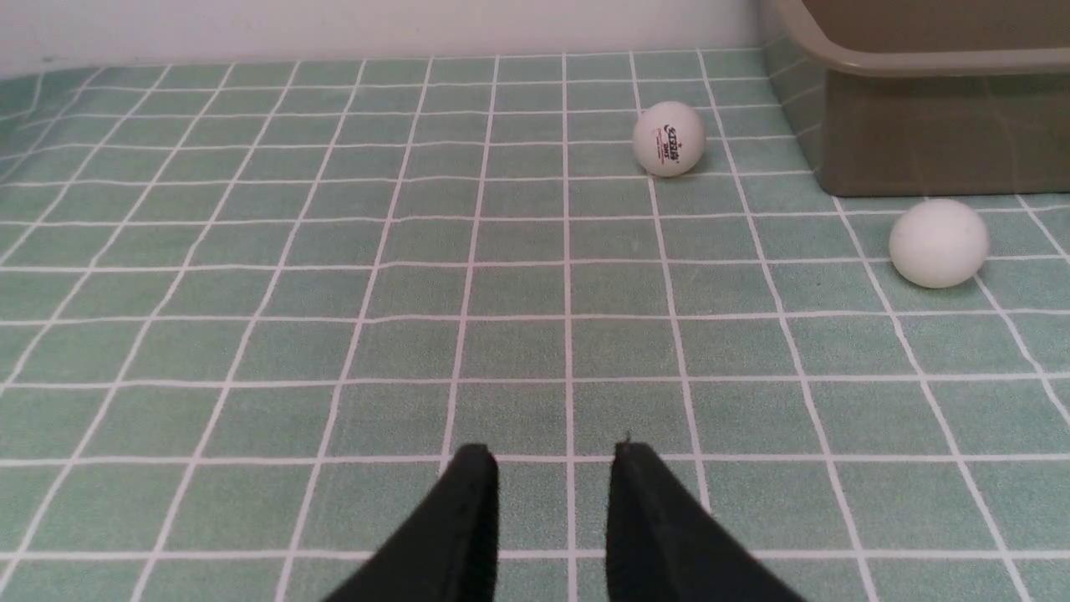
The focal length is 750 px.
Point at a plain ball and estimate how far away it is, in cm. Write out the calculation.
Location: (938, 243)
Edges: (939, 199), (939, 288)
Span in pixels = 288 - 199 = 89 px
Real span ≈ 3.9 cm
Depth = focal length × real span / span in pixels = 750 × 3.9 / 89 = 32.9 cm
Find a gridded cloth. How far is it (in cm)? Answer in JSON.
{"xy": [354, 262], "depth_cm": 38.0}
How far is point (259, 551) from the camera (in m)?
0.263
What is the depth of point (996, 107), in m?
0.350
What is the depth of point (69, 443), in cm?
30.0
